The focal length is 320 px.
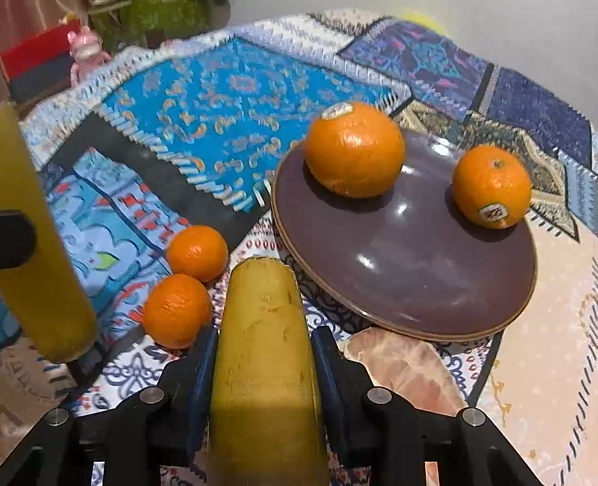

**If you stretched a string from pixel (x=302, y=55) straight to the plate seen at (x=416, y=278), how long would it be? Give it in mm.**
349mm.

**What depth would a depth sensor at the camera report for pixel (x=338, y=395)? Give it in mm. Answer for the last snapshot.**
75mm.

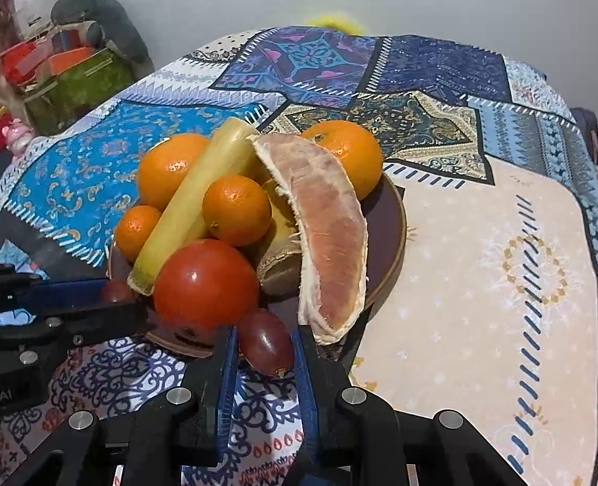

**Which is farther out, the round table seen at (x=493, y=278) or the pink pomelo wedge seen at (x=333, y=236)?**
The round table.

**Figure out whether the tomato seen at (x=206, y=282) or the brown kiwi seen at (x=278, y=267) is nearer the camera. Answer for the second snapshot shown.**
The tomato.

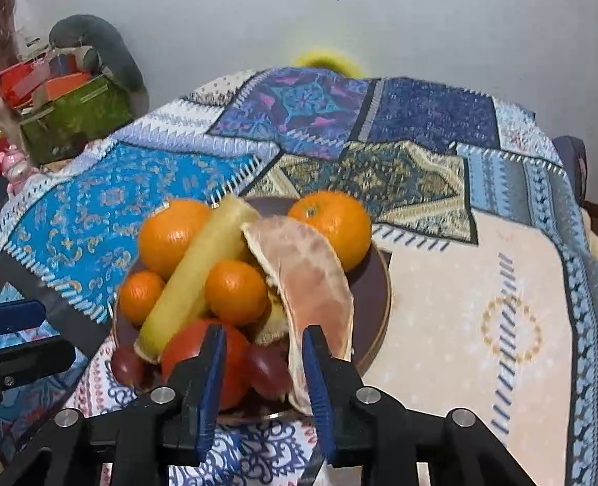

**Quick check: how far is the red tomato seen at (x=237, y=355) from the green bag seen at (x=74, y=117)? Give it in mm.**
1468mm.

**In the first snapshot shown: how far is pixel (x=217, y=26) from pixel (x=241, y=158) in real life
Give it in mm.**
1558mm.

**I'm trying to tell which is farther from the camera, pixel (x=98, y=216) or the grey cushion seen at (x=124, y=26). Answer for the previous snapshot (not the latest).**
The grey cushion seen at (x=124, y=26).

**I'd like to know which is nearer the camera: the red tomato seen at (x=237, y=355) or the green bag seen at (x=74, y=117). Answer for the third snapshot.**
The red tomato.

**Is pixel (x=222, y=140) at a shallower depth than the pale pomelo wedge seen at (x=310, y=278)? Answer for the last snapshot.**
No.

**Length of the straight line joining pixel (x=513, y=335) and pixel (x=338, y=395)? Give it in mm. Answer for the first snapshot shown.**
159mm.

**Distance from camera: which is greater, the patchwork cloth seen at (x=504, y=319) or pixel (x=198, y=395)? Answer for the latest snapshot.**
The patchwork cloth seen at (x=504, y=319).

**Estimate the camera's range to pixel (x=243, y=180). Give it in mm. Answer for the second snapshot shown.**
142mm.

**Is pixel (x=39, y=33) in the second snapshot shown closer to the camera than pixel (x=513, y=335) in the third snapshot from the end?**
No.

